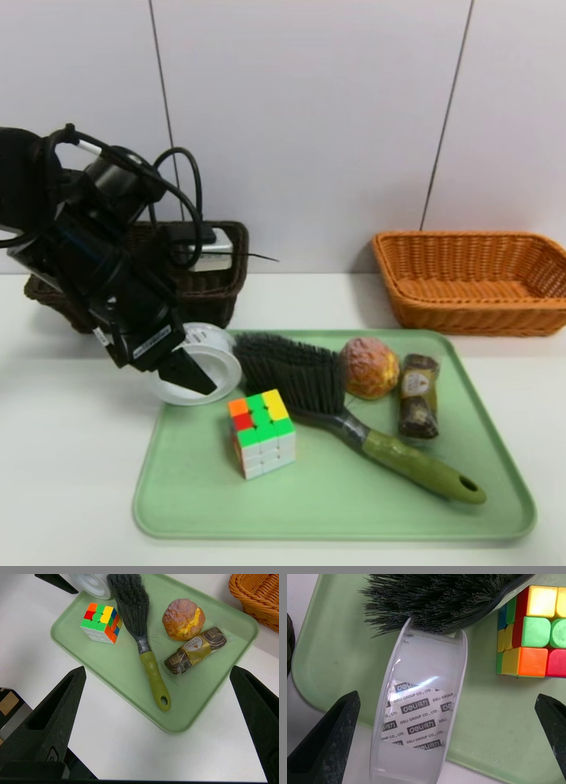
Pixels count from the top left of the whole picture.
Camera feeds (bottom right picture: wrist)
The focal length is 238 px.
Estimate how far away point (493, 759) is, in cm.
22.0
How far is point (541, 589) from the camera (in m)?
0.142
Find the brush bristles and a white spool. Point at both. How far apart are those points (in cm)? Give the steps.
Brush bristles: pixel (431, 599), depth ~ 13.5 cm
White spool: pixel (416, 714), depth ~ 11.3 cm
Gap in the image plane ~ 6.5 cm
Depth gap = 13.5 - 11.3 = 2.2 cm
Straight-line distance = sqrt(gap in the image plane**2 + depth gap**2) = sqrt(6.5**2 + 2.2**2) = 6.9 cm
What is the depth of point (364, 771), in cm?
22.3
